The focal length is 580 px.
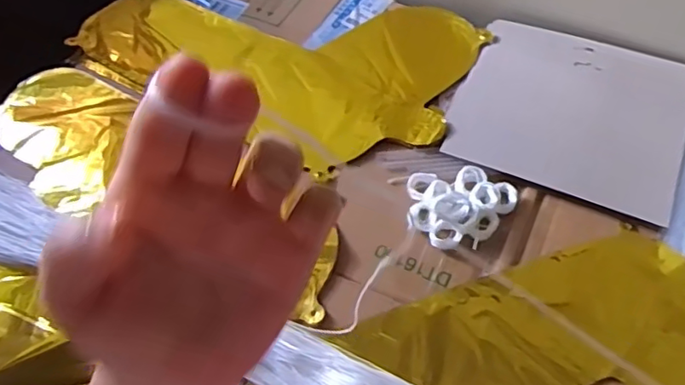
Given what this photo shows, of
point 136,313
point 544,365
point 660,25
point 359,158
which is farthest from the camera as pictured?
point 660,25

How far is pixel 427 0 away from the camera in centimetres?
65.8

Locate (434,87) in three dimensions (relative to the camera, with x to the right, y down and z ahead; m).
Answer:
(0.090, -0.104, 0.570)

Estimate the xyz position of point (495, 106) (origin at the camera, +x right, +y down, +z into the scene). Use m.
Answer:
(0.144, -0.081, 0.546)

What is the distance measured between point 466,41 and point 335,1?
0.160m

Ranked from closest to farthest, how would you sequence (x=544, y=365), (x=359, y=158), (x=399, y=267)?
(x=544, y=365)
(x=399, y=267)
(x=359, y=158)

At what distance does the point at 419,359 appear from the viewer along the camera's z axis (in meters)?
0.427

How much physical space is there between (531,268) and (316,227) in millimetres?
306

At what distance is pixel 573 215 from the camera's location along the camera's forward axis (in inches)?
19.08

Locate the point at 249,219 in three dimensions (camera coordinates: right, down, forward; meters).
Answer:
(-0.032, 0.009, 0.200)

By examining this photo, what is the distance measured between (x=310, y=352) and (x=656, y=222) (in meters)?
0.305

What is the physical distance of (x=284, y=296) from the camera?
0.212 metres

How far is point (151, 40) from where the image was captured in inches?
25.46

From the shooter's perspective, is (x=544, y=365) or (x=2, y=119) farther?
(x=2, y=119)

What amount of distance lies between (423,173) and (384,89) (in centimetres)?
10.7

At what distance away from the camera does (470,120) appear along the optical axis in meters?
0.538

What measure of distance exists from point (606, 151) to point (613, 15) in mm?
178

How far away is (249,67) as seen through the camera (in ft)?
1.957

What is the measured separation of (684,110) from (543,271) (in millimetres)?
215

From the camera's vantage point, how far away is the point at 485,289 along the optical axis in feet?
1.480

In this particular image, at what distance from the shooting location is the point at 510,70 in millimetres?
569

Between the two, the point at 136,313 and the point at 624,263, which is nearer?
the point at 136,313

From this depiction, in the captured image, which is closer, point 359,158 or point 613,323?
point 613,323
